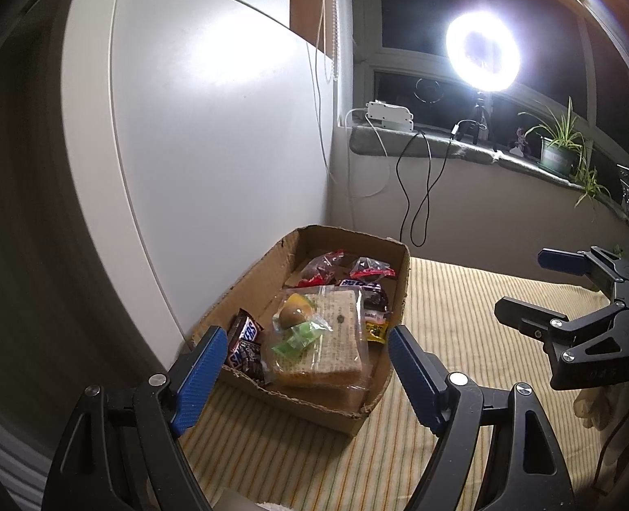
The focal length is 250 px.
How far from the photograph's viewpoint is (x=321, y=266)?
32.8cm

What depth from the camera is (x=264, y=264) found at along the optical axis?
12.20 inches

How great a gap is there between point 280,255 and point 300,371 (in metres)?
0.180

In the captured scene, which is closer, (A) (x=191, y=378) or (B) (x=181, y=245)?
(A) (x=191, y=378)

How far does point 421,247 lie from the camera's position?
2.392 ft

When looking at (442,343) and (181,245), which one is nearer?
(181,245)

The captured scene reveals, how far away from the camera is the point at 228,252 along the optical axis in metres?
0.275

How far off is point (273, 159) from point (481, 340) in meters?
0.384

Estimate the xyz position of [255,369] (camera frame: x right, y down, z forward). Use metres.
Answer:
(-0.055, 0.106, 0.212)

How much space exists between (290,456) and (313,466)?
2.2cm

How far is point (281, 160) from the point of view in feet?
1.225

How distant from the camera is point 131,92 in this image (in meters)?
0.105

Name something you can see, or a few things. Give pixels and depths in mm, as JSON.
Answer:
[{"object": "green sweet", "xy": [300, 337], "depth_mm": 215}, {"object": "wrapped sandwich bread pack", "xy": [329, 341], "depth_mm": 219}, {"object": "round yellowish snack", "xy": [292, 314], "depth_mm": 233}]

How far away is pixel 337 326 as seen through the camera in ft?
0.765

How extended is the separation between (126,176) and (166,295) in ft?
0.342

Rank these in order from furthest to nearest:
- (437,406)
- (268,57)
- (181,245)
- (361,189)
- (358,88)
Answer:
(358,88), (361,189), (268,57), (181,245), (437,406)

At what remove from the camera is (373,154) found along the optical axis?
2.101 feet

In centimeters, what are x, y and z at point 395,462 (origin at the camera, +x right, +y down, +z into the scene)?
(7.2, 17.8, 15.3)
